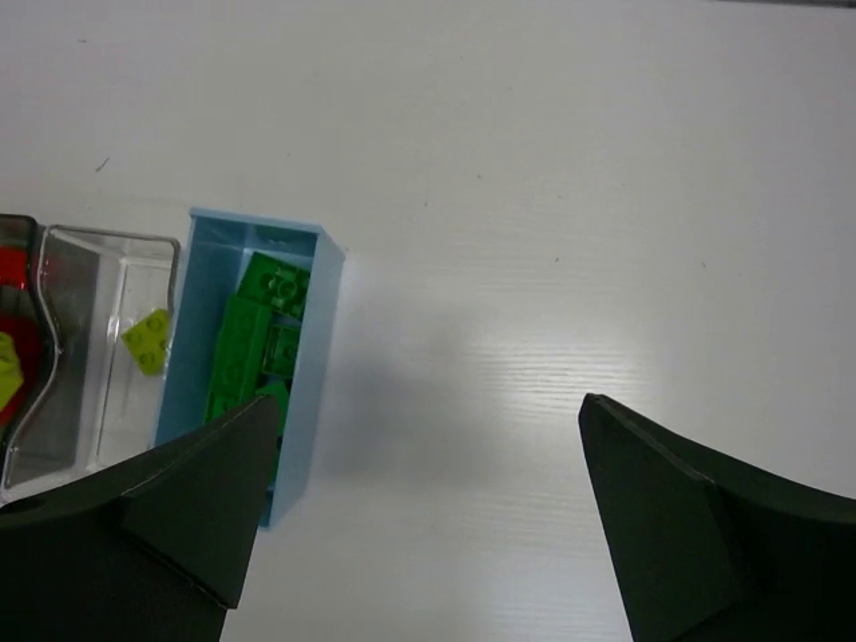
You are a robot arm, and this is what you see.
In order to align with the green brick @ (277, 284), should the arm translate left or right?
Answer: Left
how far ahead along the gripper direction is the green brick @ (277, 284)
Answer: 15.9 centimeters
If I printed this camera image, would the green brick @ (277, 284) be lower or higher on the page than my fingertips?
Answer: Higher
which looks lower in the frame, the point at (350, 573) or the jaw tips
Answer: The point at (350, 573)
